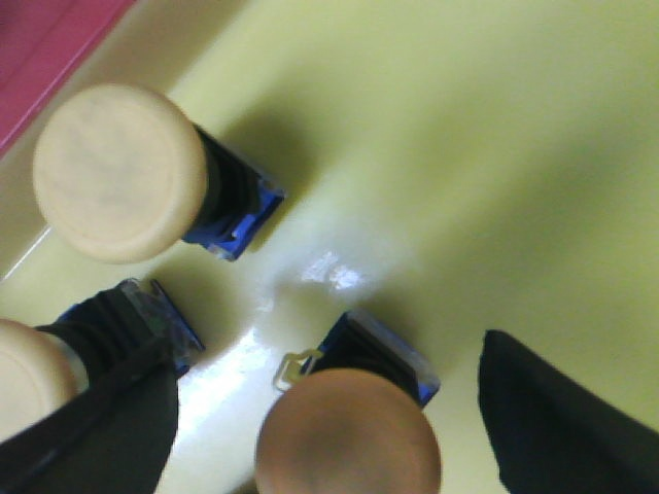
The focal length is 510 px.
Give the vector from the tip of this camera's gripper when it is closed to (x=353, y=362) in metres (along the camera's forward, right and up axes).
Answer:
(0.030, 0.005, -0.005)

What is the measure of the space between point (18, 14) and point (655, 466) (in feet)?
0.763

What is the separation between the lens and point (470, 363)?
6.71 inches

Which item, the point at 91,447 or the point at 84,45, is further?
the point at 84,45

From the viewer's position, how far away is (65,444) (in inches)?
2.86

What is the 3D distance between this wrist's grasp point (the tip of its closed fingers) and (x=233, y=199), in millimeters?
61

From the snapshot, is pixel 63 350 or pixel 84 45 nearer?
pixel 63 350

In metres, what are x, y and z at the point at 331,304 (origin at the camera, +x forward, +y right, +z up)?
(0.177, 0.002, -0.024)

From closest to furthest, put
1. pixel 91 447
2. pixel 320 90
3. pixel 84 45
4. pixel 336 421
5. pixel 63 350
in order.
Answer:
pixel 91 447
pixel 336 421
pixel 63 350
pixel 84 45
pixel 320 90

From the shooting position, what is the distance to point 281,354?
18.0cm

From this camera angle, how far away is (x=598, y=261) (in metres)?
0.164

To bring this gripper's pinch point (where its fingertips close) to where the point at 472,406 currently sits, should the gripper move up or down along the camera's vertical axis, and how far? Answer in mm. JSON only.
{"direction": "down", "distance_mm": 25}

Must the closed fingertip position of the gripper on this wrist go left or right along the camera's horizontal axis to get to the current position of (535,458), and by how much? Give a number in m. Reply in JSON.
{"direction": "right", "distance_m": 0.034}

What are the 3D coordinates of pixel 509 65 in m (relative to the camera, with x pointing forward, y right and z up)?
(0.168, 0.060, 0.056)

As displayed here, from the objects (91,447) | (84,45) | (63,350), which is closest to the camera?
(91,447)

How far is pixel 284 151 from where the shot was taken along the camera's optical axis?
0.588ft

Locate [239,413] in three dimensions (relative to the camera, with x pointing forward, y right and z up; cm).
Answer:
(18.2, -3.1, -6.3)

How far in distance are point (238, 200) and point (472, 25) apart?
97mm

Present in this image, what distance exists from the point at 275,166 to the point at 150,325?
68 mm

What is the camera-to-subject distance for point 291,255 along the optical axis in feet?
0.587

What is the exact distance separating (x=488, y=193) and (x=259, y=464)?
0.369 ft

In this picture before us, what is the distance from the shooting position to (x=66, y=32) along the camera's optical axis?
156 mm

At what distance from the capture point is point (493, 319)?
16.9cm

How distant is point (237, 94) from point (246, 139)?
1.7 centimetres

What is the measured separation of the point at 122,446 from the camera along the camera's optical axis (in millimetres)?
86

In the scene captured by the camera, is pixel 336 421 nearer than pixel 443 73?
Yes

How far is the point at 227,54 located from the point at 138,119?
0.083 m
